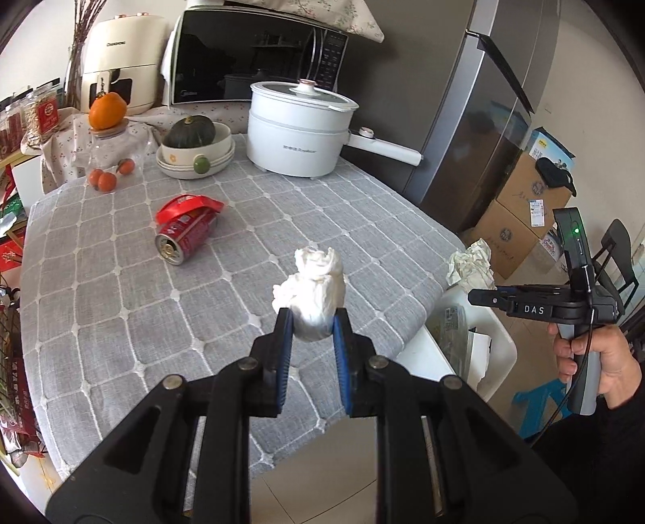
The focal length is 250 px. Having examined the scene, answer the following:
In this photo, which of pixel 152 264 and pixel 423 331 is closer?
pixel 152 264

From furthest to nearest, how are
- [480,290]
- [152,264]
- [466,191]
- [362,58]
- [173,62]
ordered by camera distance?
1. [466,191]
2. [362,58]
3. [173,62]
4. [152,264]
5. [480,290]

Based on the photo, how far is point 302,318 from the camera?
0.387ft

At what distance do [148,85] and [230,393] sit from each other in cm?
73.0

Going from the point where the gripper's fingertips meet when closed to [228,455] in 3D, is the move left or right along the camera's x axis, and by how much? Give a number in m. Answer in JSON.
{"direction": "left", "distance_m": 0.018}

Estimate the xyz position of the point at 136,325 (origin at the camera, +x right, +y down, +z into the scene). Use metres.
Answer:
(-0.191, 0.078, 0.212)

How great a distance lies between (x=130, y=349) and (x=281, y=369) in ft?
0.72

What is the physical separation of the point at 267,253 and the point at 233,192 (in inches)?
6.52

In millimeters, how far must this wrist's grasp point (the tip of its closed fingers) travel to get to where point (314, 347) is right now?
143

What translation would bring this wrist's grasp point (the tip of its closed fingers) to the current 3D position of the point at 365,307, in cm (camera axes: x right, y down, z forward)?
(7.0, 3.5, 18.3)

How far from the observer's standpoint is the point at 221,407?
5.4 centimetres

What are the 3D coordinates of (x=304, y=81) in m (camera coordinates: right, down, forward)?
(-0.016, -0.358, 0.427)

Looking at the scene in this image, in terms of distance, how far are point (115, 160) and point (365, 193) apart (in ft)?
1.82

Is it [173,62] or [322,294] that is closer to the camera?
[322,294]

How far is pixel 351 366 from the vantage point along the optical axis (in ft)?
0.24

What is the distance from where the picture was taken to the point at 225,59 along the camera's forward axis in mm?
417

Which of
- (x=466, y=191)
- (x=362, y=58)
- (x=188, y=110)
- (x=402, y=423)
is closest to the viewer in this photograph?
(x=402, y=423)

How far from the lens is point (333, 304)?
12.3 cm

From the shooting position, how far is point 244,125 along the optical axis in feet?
1.96

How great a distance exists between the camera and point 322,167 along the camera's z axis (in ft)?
1.67

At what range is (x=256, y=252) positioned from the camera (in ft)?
1.12

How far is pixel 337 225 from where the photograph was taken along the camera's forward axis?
42.7 centimetres

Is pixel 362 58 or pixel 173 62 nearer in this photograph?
pixel 173 62

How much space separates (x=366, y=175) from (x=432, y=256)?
11.29 inches

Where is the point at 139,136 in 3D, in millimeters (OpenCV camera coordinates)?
(-385, -261, 407)

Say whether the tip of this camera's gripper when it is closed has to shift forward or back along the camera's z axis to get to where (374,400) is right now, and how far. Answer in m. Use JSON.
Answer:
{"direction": "back", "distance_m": 0.065}

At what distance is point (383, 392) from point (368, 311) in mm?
255
